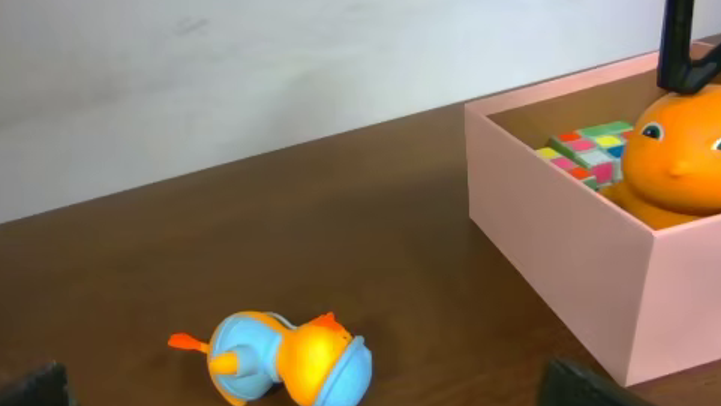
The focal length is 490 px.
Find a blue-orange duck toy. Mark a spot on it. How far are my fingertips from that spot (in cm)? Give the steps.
Where the fingertips would meet: at (306, 386), depth ≈ 9.5 cm
Blue-orange duck toy: at (264, 352), depth ≈ 27.9 cm
Forward = object depth − fingertip depth = 27.9 − 9.5 = 18.4 cm
Right of the fingertips ≈ -2.6 cm
Down from the fingertips ≈ 4.6 cm
Total distance = √(forward² + right² + down²) = √(18.4² + (-2.6)² + 4.6²) = 19.1 cm
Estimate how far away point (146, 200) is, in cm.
58.8
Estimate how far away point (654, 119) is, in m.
0.25
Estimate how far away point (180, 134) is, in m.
0.60
